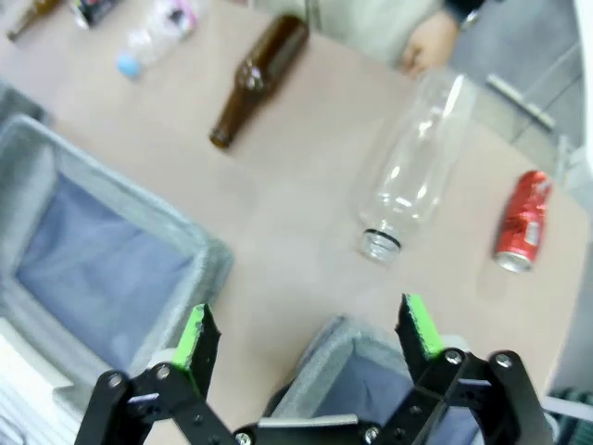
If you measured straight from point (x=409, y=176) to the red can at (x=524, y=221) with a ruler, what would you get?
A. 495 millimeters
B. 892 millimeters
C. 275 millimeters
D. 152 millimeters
D
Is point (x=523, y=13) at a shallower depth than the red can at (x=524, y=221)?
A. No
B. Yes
A
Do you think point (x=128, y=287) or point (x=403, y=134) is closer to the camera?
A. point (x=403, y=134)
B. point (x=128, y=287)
B
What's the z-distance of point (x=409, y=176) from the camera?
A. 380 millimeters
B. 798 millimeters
A
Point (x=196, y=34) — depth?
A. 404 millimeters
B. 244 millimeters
A
